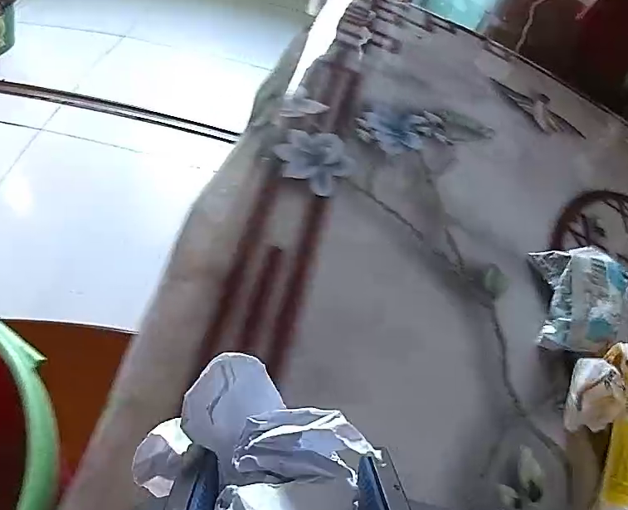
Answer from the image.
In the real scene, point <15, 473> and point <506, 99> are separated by 24.3 inches, point to point.
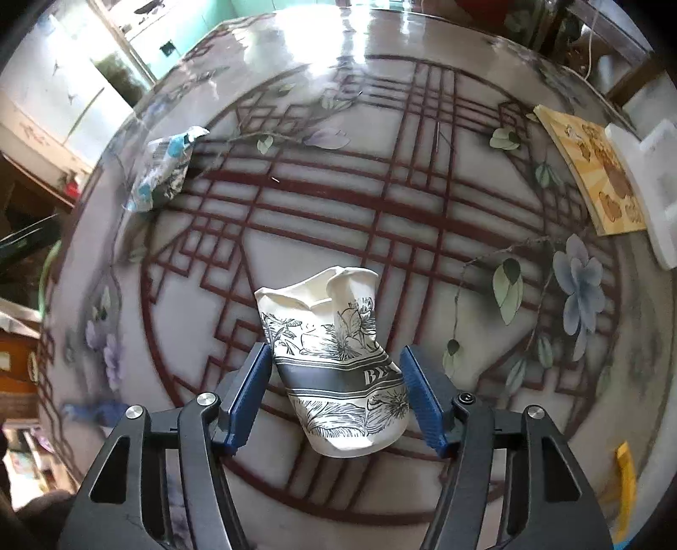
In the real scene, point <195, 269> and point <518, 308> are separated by 8.8 inches, point to point.
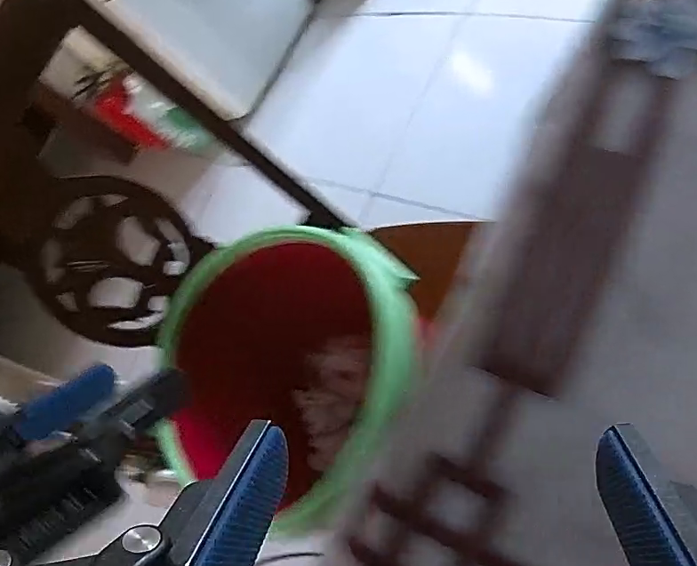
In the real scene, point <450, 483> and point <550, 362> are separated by 2.7 inches, point to point.
